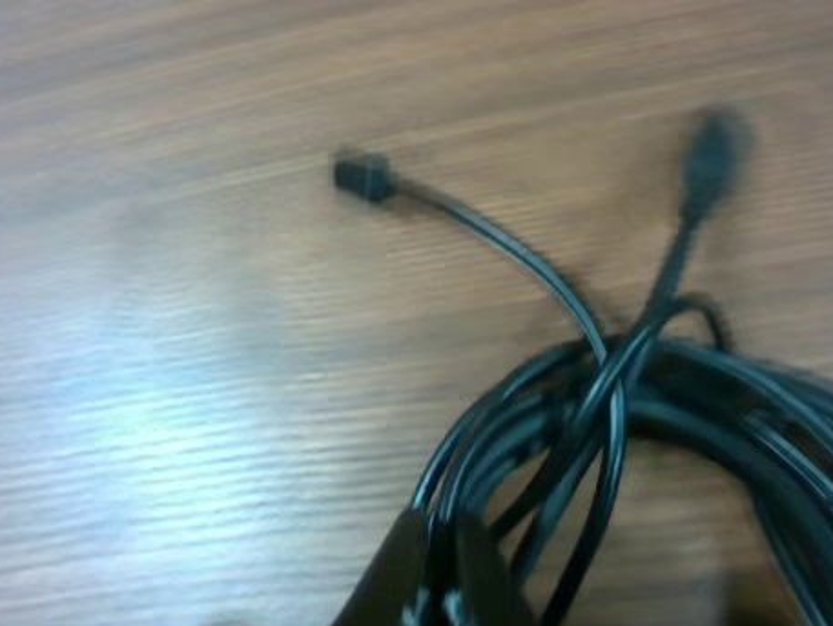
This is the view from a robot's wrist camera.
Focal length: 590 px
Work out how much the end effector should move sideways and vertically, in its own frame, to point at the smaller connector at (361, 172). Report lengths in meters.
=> Left by 0.020 m, then up by 0.042 m
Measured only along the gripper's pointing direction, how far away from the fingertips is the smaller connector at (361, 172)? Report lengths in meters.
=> About 0.081 m
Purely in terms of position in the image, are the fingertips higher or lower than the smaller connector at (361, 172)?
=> Lower
